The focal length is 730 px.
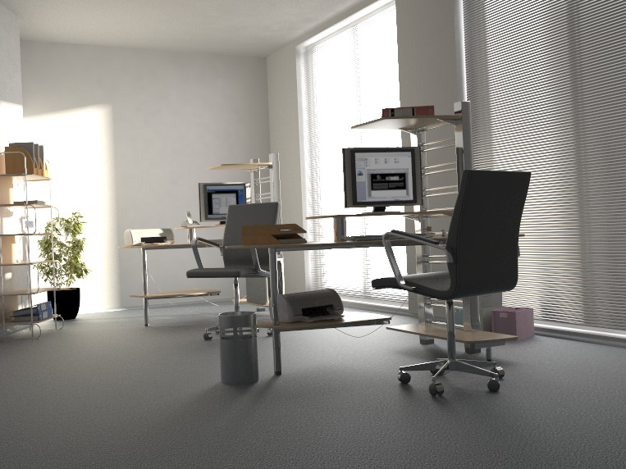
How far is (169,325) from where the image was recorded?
256 inches

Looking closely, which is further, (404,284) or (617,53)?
(617,53)

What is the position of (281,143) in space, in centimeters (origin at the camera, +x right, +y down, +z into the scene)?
(-39, -111, 878)

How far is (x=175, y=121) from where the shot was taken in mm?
8489

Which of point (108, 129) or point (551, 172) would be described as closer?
point (551, 172)

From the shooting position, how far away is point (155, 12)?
702 centimetres

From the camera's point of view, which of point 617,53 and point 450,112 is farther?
point 450,112

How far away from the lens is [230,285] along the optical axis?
877 centimetres

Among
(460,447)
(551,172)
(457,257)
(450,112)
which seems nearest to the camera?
(460,447)

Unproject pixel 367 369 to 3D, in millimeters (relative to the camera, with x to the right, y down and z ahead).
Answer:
(311, 766, 4152)

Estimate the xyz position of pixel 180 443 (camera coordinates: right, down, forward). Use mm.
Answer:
(-511, 807, 2798)

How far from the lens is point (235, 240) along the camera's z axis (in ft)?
19.3

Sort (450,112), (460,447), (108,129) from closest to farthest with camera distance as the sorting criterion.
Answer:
(460,447) < (450,112) < (108,129)

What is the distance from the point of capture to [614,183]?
4682mm

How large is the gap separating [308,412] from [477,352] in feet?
5.59

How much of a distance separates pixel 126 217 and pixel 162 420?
5343 millimetres

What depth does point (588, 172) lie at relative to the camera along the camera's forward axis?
15.9 feet

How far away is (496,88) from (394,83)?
4.63 feet

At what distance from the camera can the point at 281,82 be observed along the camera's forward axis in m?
8.72

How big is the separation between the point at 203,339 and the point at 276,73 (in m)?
4.26

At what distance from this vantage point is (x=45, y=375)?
169 inches

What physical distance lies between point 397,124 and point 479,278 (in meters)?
1.53

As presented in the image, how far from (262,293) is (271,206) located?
1.21 m
